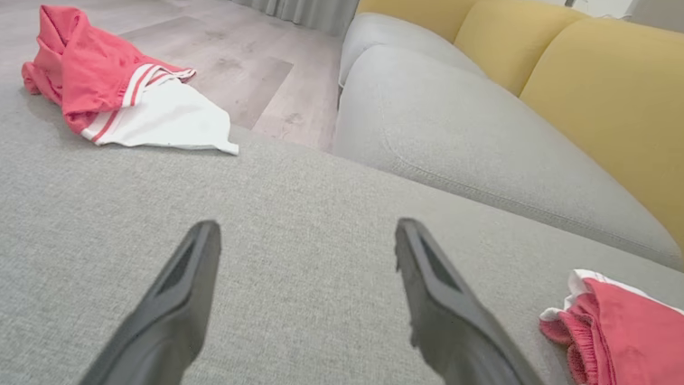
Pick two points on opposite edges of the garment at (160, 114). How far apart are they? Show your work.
Real size ≈ 18.9 cm
Edge pixels: (40, 51), (234, 154)
Size in pixels = √((234 − 40)² + (154 − 51)²) = 220 px
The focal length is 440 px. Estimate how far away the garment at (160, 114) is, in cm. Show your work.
Distance from the camera = focal length × real size ÷ size in pixels = 440 × 18.9 ÷ 220 = 37.8 cm
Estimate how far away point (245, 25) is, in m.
2.899
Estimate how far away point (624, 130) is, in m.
1.017
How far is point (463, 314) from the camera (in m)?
0.076
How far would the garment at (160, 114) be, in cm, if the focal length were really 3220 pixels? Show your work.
Distance from the camera = focal length × real size ÷ size in pixels = 3220 × 18.9 ÷ 220 = 276.6 cm
